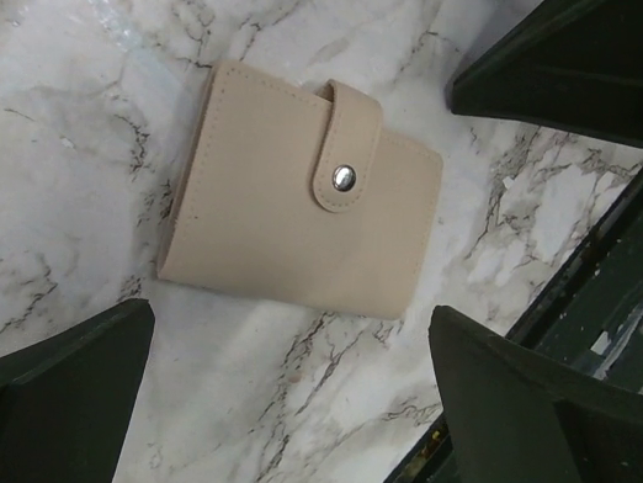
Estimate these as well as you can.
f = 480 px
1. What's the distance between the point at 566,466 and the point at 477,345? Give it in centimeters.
Approximately 3.9 cm
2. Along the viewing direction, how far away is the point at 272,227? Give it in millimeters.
Approximately 174 mm
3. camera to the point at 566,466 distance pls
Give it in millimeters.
Approximately 72 mm
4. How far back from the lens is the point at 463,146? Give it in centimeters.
Approximately 22.9 cm
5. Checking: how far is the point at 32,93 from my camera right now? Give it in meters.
Approximately 0.143 m
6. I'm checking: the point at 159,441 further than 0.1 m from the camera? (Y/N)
Y
